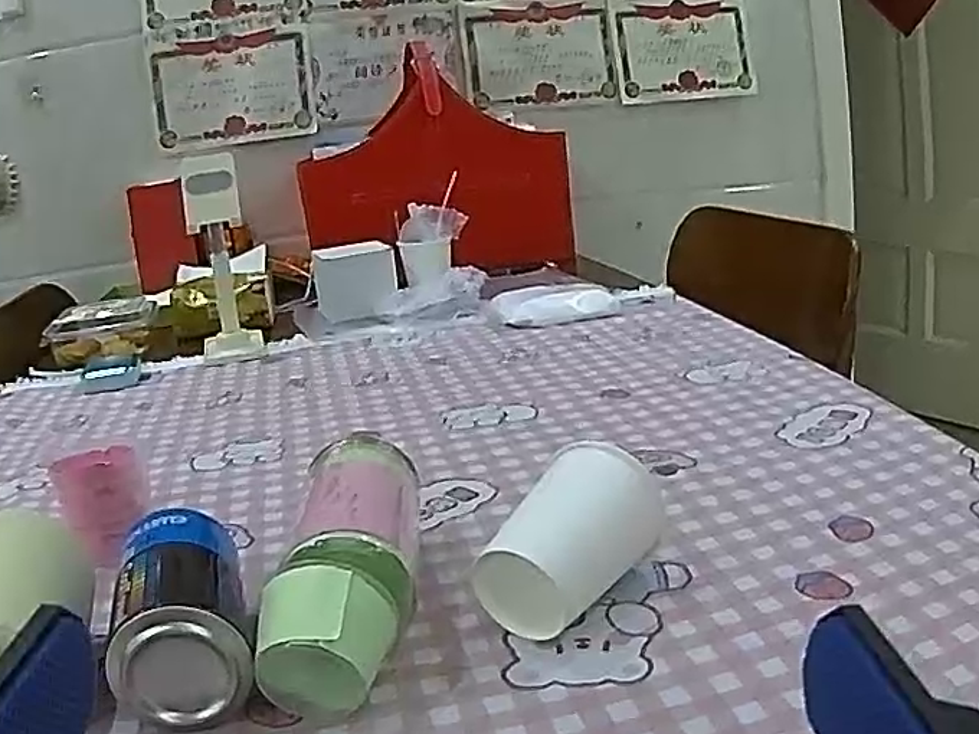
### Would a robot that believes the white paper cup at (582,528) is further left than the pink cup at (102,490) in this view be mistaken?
Yes.

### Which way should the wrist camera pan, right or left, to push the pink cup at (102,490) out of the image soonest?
Right.

